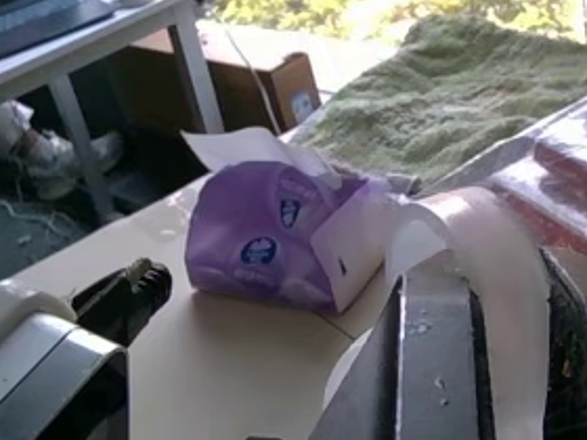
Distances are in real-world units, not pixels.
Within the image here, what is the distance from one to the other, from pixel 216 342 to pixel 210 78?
120.0 cm

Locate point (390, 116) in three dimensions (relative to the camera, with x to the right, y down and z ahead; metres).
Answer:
(0.085, -0.089, 0.721)

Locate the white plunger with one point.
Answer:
(487, 290)

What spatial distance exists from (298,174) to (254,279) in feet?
0.24

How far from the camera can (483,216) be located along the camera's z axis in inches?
4.21

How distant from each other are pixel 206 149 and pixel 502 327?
46.4 centimetres

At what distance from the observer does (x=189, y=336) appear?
0.54 metres

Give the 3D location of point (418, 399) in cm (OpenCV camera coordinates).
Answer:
(1.0, 1.5, 6.8)

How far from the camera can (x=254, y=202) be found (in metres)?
0.54

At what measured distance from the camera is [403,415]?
6.7 cm

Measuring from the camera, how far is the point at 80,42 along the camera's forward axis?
52.22 inches

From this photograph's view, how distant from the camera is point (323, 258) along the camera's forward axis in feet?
1.62

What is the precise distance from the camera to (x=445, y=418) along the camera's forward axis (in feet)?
0.22

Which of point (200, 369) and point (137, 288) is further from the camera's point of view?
point (200, 369)

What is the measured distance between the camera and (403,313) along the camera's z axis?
0.265 feet

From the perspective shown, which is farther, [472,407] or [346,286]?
[346,286]

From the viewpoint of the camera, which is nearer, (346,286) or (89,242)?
(346,286)

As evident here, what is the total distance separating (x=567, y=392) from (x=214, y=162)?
0.49 metres
